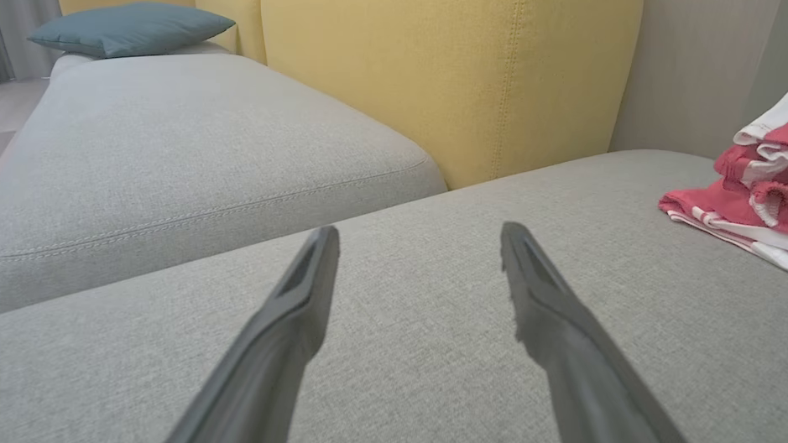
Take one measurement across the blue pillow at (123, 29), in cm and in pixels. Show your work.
Real size ≈ 66.3 cm
Edges: (28, 37), (233, 21)
Size in pixels = sqrt((233 - 28)^2 + (37 - 21)^2) = 206 px
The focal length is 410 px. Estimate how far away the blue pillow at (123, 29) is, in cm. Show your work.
Depth = focal length * real size / size in pixels = 410 * 66.3 / 206 = 132.0 cm
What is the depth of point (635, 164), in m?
0.515
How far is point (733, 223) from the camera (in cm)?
31.2
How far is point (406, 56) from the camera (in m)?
0.694
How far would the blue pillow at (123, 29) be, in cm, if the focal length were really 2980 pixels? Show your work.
Depth = focal length * real size / size in pixels = 2980 * 66.3 / 206 = 959.1 cm
